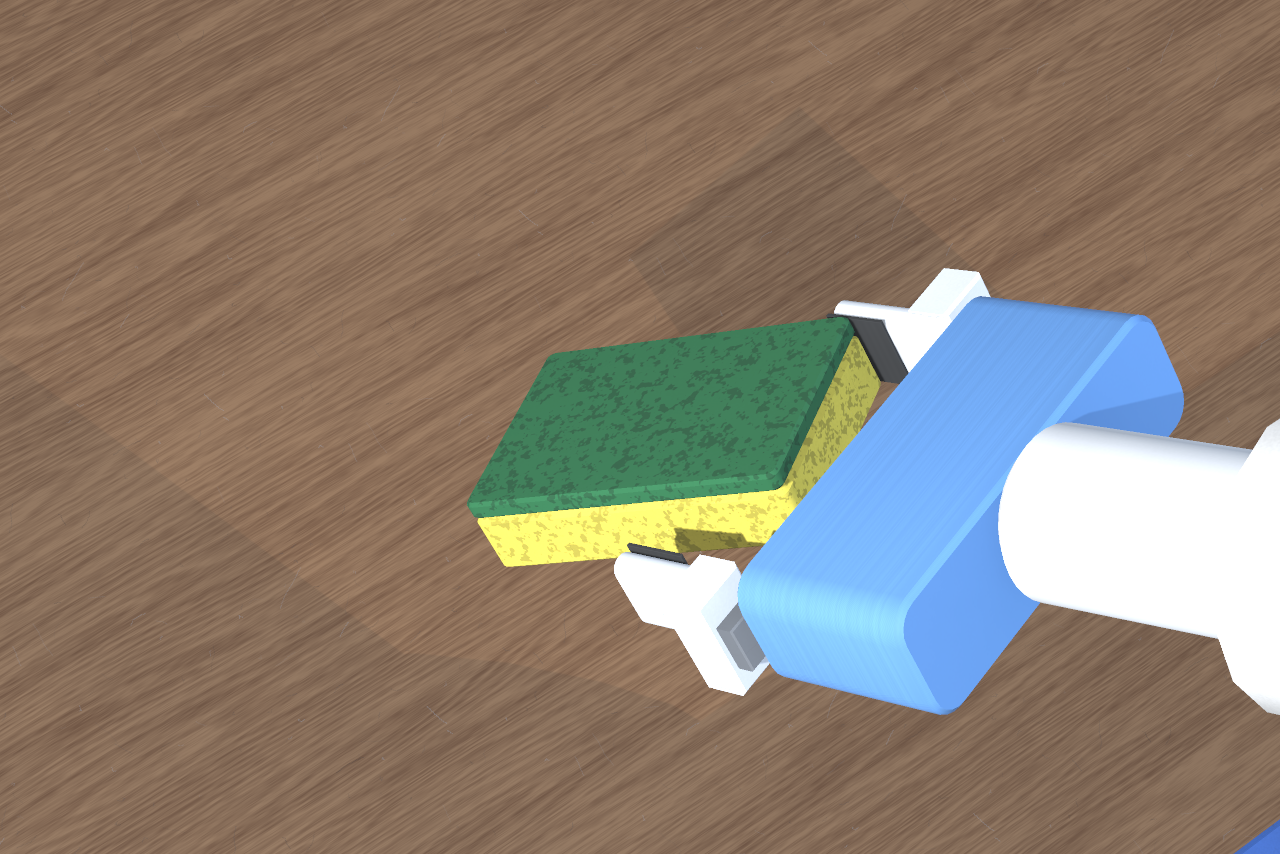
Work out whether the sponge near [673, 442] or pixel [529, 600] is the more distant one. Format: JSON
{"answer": "pixel [529, 600]"}
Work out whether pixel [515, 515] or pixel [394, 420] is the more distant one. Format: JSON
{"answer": "pixel [394, 420]"}
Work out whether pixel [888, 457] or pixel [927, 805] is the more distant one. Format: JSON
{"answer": "pixel [927, 805]"}
